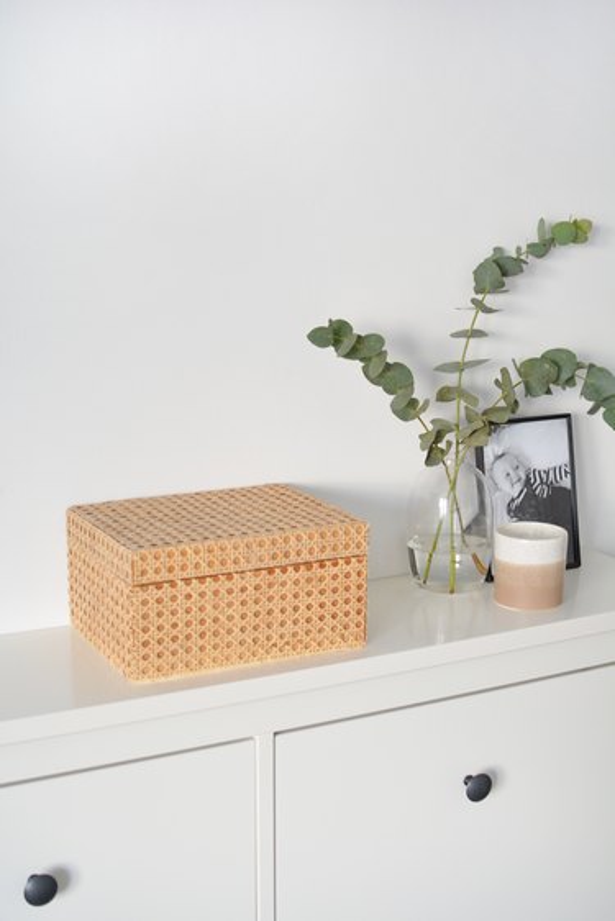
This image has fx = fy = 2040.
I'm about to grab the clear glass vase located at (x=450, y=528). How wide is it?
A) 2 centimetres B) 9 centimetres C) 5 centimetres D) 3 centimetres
B

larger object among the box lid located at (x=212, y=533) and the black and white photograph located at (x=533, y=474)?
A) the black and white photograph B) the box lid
B

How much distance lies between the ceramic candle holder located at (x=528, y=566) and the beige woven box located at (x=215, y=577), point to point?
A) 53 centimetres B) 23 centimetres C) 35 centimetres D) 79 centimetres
C

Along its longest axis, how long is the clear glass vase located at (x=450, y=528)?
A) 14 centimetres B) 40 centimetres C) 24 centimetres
A

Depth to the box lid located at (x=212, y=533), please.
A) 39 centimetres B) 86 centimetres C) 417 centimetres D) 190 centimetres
D

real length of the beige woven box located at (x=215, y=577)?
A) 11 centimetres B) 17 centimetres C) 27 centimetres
C

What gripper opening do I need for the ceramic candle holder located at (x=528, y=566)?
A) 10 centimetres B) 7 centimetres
B

